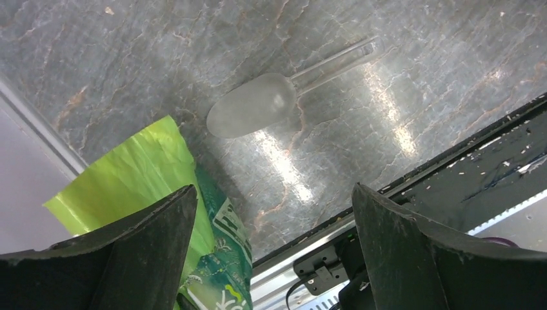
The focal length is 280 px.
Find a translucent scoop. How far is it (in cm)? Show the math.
Pixel: (258, 103)
Opposite edges: (208, 129), (382, 42)
Size in the image = √((382 − 208)² + (129 − 42)²) = 195 px
Physical size ≈ 24.2 cm
Depth = focal length × physical size ÷ size in the image = 280 × 24.2 ÷ 195 = 34.7 cm
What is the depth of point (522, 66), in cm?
35.7
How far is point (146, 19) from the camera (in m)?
0.319
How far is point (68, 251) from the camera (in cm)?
6.5
